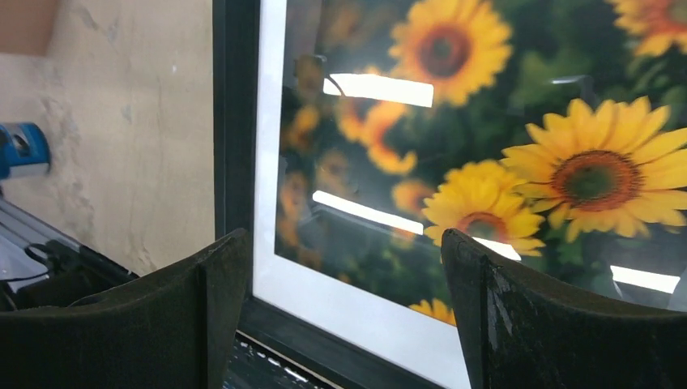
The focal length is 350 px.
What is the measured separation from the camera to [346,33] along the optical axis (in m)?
0.197

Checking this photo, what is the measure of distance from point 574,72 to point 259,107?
0.181 metres

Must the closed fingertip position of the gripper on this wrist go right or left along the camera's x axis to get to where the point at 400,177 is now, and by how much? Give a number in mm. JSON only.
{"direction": "right", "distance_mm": 30}

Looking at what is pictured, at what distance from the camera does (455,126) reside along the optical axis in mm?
180

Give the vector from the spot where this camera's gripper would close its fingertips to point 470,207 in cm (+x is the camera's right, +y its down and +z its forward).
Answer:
(6.5, -1.1, 3.6)

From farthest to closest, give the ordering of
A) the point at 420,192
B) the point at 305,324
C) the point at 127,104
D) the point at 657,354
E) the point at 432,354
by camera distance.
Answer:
the point at 127,104, the point at 305,324, the point at 432,354, the point at 420,192, the point at 657,354

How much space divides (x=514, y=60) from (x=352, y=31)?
0.087m

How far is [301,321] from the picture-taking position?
267 millimetres

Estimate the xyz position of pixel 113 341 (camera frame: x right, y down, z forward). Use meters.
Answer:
(-0.042, 0.025, 0.062)

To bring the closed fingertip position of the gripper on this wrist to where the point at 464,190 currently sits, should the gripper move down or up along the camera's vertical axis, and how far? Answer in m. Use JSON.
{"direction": "up", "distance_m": 0.021}

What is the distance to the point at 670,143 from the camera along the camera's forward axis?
0.462 feet

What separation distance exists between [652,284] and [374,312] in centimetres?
14.7

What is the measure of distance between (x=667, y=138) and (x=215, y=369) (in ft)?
0.625

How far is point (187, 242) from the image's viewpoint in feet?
1.081

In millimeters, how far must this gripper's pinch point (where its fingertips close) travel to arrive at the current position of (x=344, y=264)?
91

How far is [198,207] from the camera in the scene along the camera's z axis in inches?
12.15

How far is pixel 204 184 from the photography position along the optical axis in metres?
0.297

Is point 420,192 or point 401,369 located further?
point 401,369

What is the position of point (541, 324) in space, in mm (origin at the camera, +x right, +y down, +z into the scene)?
(40, 26, 73)

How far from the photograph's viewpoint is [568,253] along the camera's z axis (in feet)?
0.553

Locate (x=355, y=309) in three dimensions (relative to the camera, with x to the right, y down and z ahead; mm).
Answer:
(4, 75, 242)

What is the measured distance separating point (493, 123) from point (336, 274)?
0.138 meters

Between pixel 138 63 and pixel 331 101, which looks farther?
pixel 138 63

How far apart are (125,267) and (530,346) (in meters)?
0.440

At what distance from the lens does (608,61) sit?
144 millimetres

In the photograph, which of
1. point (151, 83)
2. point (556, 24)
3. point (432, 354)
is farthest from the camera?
point (151, 83)

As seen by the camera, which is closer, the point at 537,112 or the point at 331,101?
the point at 537,112
